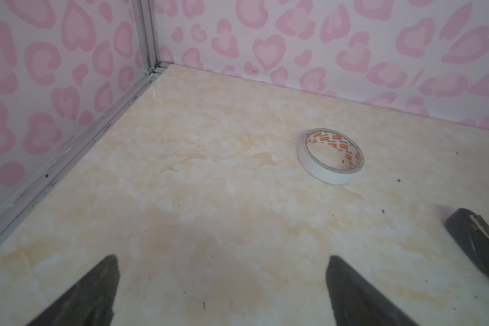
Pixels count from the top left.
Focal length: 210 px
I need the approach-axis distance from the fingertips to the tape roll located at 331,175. 0.192 m
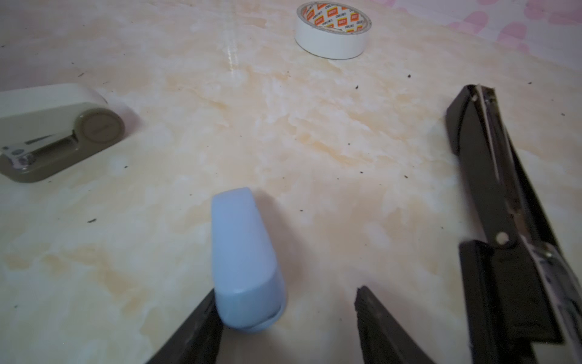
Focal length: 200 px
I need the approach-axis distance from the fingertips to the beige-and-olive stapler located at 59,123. 0.061 m
